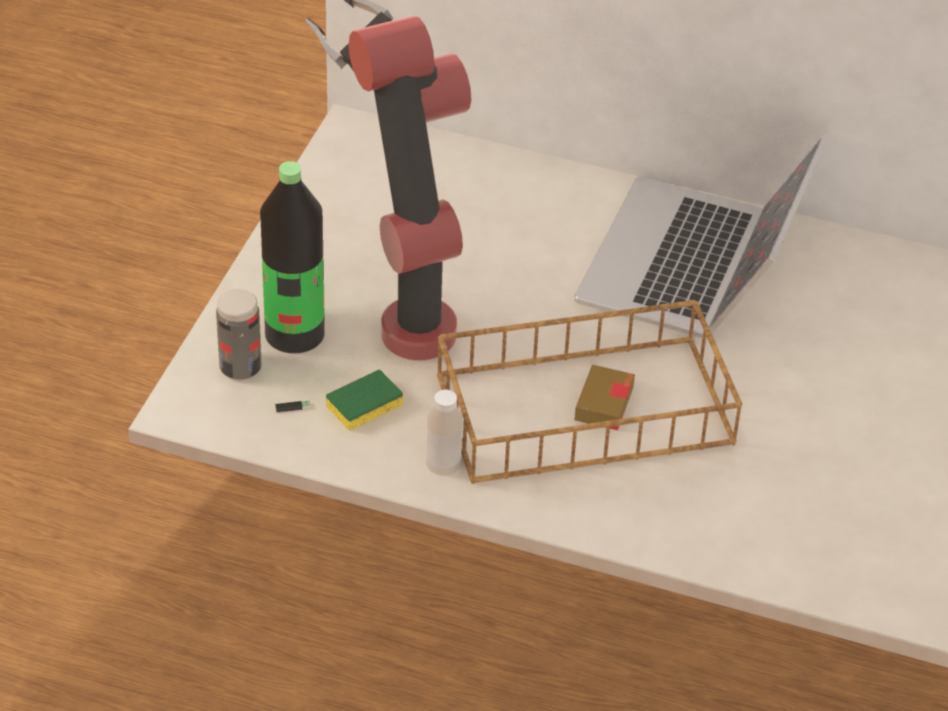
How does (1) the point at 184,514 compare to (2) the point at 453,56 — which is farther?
(1) the point at 184,514

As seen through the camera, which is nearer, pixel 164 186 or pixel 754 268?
pixel 754 268

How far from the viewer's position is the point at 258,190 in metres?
4.619

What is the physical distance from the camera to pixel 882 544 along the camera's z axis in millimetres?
3161

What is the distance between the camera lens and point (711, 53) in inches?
138.16

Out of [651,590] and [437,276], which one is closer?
[437,276]

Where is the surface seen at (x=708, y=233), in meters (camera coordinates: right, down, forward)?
(0.361, -0.188, 3.597)

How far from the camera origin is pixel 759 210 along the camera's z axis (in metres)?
3.642

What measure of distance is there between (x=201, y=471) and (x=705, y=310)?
104.8cm

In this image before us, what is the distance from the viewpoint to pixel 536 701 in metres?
3.729

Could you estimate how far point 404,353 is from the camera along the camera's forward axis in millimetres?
3382

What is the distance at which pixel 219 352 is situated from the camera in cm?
333.1

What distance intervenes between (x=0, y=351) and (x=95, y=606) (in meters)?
0.645

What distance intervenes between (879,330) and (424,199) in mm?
731

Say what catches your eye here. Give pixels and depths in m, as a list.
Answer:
- laptop (690, 249): 3.568 m
- USB stick (292, 406): 3.305 m

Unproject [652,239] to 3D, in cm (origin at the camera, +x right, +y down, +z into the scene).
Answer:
(27.3, -17.8, 358.3)

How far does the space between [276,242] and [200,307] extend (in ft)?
3.757

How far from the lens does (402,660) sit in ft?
12.401
